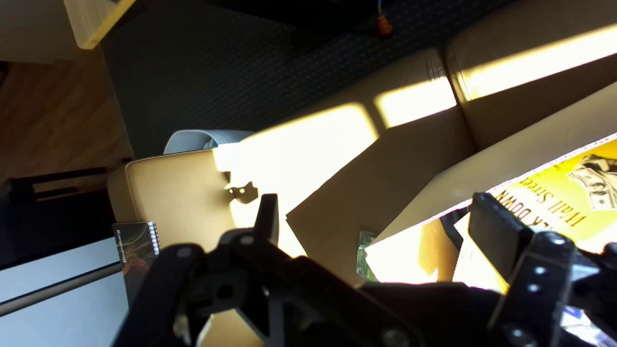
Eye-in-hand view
<question>the depth at point (25,102)?</question>
<answer>2.88 m.</answer>
<question>the depth at point (29,260)?</question>
<answer>1.58 m.</answer>
<question>the depth at point (99,73)?</question>
<answer>2.14 m.</answer>
<question>the depth at point (151,140)?</question>
<answer>1.93 m.</answer>
<question>the depth at point (19,119)?</question>
<answer>3.03 m.</answer>
